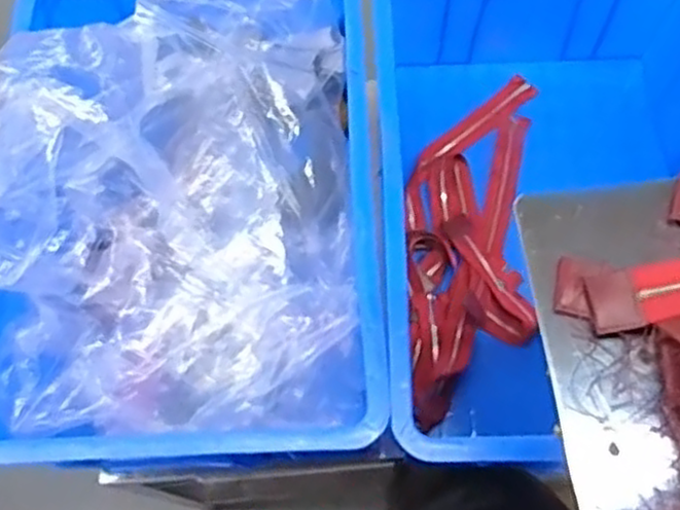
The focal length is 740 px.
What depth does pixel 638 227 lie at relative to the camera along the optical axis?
444 millimetres

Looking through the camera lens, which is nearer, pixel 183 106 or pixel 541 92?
pixel 183 106

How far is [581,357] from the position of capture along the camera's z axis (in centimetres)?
42.0

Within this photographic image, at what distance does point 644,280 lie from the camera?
41.4 centimetres

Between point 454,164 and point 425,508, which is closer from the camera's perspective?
point 425,508

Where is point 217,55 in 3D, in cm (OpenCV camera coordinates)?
(-14.1, -23.0, 82.8)

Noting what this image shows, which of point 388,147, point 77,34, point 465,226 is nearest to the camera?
point 77,34

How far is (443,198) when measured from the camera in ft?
2.804

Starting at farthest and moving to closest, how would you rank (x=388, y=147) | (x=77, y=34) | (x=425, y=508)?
1. (x=425, y=508)
2. (x=388, y=147)
3. (x=77, y=34)

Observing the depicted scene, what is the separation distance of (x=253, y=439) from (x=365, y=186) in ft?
0.772

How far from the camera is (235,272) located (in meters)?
0.752

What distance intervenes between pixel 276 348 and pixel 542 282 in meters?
0.345

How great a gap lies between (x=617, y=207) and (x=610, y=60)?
0.544 metres

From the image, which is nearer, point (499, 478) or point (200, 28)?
point (499, 478)

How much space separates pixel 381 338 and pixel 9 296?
33.7 centimetres

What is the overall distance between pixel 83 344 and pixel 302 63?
39.8 centimetres

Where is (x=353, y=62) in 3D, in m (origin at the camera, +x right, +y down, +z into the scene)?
(0.013, -0.190, 0.710)

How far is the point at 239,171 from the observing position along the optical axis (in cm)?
78.2

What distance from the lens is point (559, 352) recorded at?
0.422 metres

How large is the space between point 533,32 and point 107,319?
587mm

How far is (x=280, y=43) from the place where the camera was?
0.835 metres

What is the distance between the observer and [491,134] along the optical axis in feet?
2.911

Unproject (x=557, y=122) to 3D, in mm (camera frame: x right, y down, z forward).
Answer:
(261, -160, 884)
